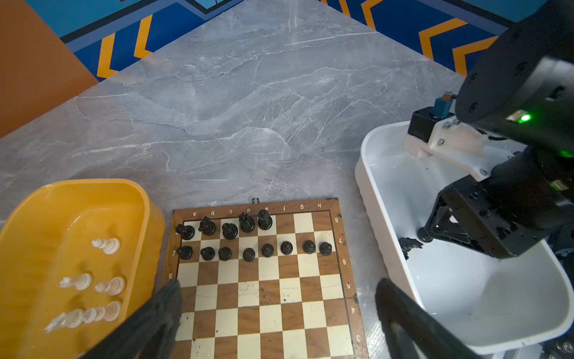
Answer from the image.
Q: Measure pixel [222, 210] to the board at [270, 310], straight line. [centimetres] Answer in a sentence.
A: Measured point to point, pixel [222, 210] and the board at [270, 310] are 13.5 cm apart.
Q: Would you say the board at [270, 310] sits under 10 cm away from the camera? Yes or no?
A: no
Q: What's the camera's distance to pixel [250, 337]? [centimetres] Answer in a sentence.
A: In camera coordinates, pixel [250, 337] has a depth of 22.7 cm.
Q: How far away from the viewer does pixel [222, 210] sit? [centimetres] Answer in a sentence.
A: Measured from the camera, pixel [222, 210] is 28.8 cm away.
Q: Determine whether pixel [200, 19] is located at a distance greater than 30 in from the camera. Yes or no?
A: no
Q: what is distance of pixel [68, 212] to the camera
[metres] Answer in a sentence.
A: Pixel [68, 212] lies at roughly 0.280 m from the camera.
